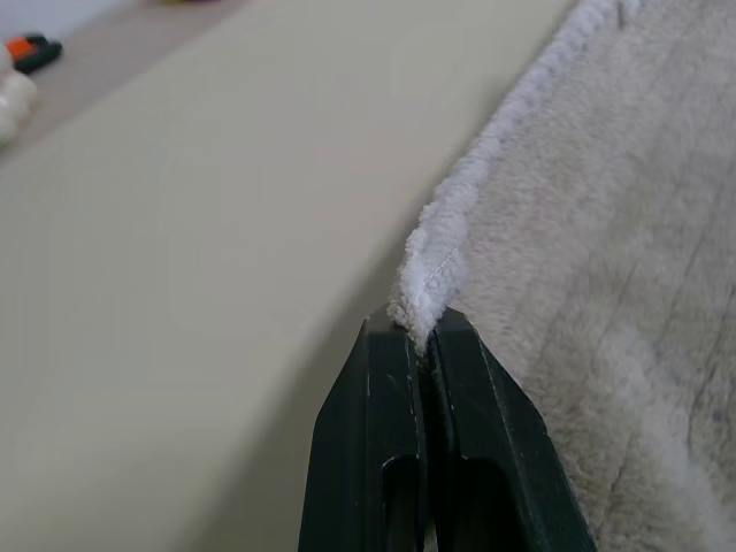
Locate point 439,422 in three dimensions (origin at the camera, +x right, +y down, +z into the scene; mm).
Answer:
(10, 21, 65)

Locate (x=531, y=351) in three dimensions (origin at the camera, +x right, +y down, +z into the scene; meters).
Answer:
(0.032, 0.014, 0.088)

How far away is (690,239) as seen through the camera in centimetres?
10.3

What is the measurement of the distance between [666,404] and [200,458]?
4.52 inches

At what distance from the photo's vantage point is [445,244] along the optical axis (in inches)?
4.04

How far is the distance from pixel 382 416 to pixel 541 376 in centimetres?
3.8

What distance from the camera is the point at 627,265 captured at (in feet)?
0.33

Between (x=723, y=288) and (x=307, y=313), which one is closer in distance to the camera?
(x=723, y=288)

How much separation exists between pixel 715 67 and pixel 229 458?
0.18 meters

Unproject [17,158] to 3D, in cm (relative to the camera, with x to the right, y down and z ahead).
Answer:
(-22.6, -7.8, 29.0)

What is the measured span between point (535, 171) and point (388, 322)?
66 millimetres

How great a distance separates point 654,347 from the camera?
3.41 inches

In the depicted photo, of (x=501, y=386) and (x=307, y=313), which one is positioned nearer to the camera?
(x=501, y=386)

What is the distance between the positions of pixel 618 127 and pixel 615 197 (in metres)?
0.03

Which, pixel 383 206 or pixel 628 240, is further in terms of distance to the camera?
pixel 383 206

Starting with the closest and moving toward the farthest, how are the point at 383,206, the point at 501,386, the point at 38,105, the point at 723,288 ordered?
the point at 501,386, the point at 723,288, the point at 383,206, the point at 38,105

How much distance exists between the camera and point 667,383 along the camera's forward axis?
8.2cm

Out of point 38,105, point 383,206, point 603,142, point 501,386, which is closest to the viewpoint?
point 501,386

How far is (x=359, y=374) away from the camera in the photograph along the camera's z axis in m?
0.07

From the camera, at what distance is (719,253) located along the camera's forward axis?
3.93 inches

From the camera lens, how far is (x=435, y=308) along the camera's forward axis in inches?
3.14

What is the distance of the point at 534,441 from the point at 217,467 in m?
0.10

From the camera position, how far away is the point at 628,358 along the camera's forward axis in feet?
0.28
